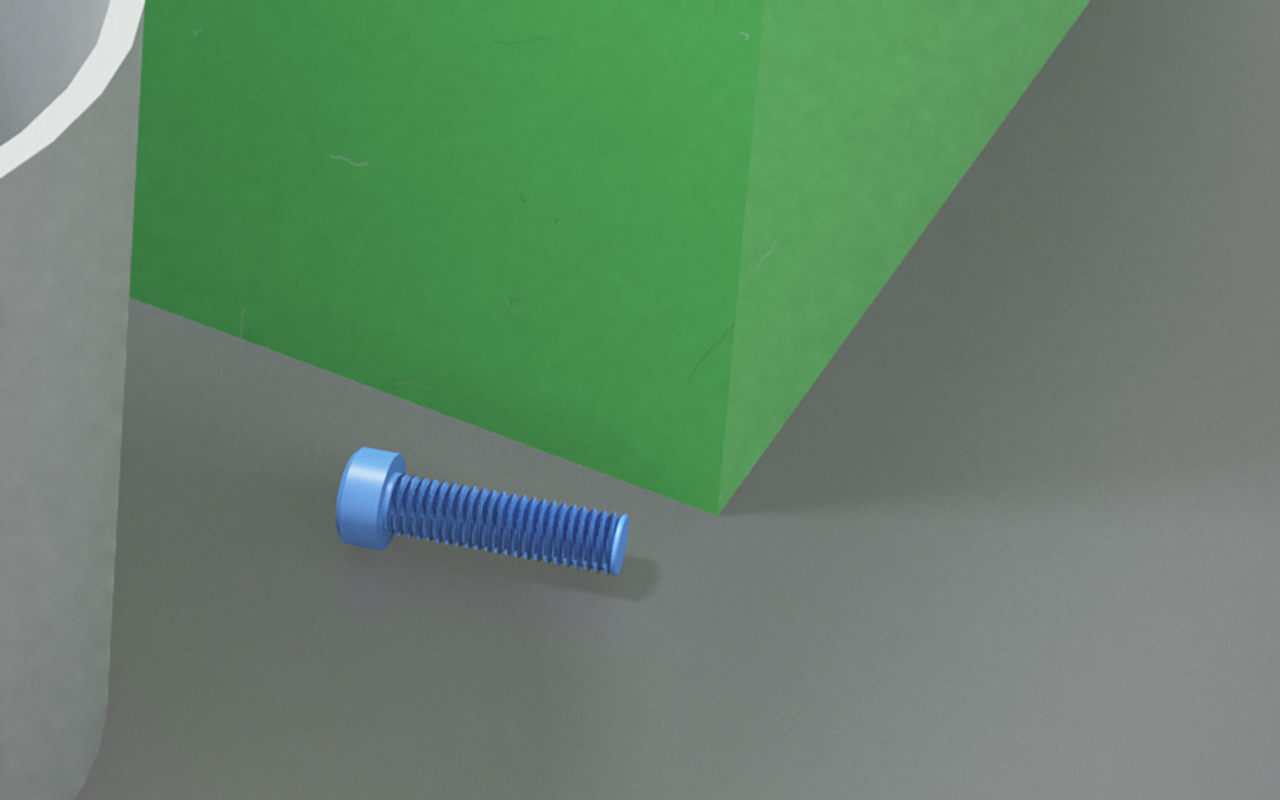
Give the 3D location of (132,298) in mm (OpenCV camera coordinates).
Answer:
(-73, -15, 309)

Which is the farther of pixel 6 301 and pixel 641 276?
pixel 641 276

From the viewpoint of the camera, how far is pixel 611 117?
25.0 cm

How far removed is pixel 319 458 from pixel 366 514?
24mm

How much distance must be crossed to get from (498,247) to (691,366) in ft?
0.094

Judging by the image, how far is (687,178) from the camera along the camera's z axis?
25.0cm

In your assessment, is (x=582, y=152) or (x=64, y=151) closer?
(x=64, y=151)

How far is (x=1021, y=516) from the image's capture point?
28.1 cm

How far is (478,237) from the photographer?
0.271 metres

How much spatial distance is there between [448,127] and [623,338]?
0.034 meters

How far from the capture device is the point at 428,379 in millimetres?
290

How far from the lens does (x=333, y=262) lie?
0.285m

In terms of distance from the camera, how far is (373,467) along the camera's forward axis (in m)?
0.265

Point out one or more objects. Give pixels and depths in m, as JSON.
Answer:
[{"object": "bolt", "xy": [470, 517], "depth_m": 0.264}]

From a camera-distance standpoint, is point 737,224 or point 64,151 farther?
point 737,224

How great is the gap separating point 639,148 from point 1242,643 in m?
0.097

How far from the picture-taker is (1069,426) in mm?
296

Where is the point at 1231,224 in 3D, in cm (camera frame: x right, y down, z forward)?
(9.3, -2.8, 33.7)
